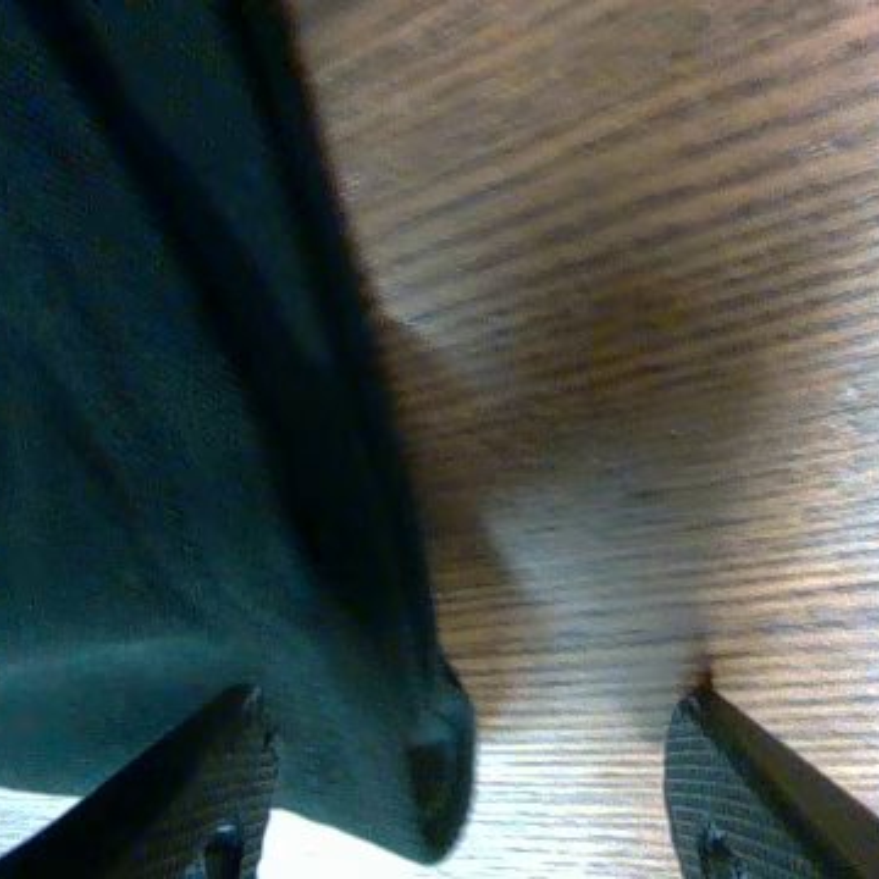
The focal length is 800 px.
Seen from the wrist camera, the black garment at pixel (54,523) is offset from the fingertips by 2.2 in left.
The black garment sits 4.2 in from the camera.
